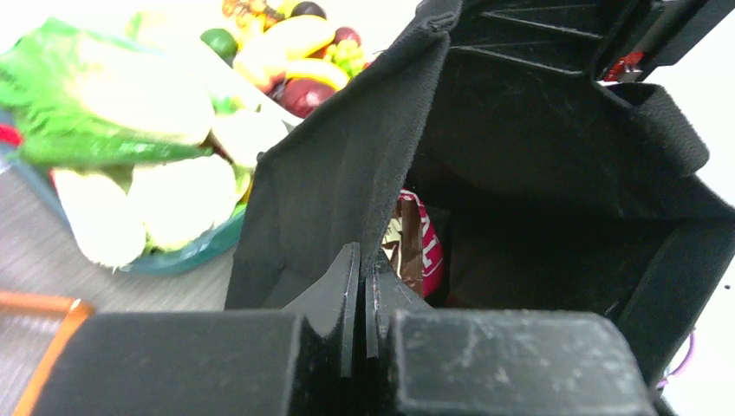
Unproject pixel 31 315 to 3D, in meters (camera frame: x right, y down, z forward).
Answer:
(-0.352, 0.111, 0.389)

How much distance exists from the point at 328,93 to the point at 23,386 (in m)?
0.473

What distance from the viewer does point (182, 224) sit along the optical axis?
1.265 feet

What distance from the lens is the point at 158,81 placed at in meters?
0.368

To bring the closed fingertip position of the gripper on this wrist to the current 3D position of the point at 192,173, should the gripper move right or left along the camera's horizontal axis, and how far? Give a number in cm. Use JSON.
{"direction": "left", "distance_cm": 18.3}

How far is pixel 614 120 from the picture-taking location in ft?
0.582

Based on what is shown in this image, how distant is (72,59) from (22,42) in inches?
1.65

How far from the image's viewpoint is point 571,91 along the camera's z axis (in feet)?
0.575

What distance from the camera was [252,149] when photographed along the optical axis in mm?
429

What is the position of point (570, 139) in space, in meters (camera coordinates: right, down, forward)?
(0.109, -0.038, 0.200)

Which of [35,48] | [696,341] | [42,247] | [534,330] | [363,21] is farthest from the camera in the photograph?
[363,21]

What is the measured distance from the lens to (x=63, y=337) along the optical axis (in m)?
0.370

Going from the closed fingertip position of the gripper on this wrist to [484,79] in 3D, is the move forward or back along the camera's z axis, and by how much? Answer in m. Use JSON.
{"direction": "forward", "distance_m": 0.039}

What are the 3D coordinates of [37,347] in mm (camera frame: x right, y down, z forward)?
(-337, 141, 378)

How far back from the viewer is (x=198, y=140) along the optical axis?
40.8 centimetres

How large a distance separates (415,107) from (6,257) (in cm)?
53.8

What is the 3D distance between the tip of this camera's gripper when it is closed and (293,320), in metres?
0.114

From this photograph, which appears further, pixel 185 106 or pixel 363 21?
pixel 363 21

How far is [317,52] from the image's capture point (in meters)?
0.638

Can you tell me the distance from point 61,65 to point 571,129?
1.365ft

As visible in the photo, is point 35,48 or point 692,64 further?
point 692,64

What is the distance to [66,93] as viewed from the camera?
0.338 meters

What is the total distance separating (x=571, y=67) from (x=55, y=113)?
1.385 ft

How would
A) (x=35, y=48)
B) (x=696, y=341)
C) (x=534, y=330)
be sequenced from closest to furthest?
1. (x=534, y=330)
2. (x=35, y=48)
3. (x=696, y=341)

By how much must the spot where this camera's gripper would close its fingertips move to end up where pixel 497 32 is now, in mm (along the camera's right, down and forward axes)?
(60, -95, 13)

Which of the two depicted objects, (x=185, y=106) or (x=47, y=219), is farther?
(x=47, y=219)
